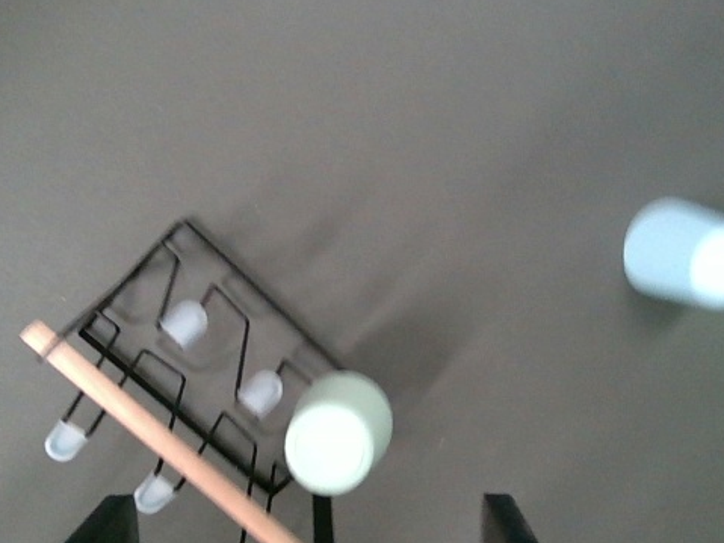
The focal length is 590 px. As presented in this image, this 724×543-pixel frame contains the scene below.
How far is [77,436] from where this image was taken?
0.327 m

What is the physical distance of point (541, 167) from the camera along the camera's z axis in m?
0.496

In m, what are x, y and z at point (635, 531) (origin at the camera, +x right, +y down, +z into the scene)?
(0.277, 0.263, 0.583)

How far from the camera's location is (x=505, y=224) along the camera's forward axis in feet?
1.646

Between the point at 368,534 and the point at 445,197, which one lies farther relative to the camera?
the point at 368,534

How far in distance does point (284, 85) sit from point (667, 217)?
12.49 inches

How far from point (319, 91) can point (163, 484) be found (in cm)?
30.5

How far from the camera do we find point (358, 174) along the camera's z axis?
47.7 cm

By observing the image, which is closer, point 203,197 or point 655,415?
point 203,197

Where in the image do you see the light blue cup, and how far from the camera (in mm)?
(693, 253), 436 mm

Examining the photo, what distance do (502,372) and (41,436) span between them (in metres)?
0.409

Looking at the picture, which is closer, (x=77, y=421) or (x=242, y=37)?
(x=242, y=37)

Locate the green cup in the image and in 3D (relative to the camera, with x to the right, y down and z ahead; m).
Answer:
(337, 431), at (-0.015, 0.097, 0.349)

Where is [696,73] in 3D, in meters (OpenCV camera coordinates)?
(0.273, -0.162, 0.499)

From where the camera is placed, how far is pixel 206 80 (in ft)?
1.467

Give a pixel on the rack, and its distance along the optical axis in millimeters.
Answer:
(204, 398), 495 millimeters

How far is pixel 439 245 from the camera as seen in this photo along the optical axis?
0.497 m

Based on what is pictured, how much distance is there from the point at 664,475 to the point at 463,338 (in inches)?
10.24

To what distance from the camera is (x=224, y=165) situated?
461mm

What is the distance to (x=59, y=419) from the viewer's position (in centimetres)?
47.6
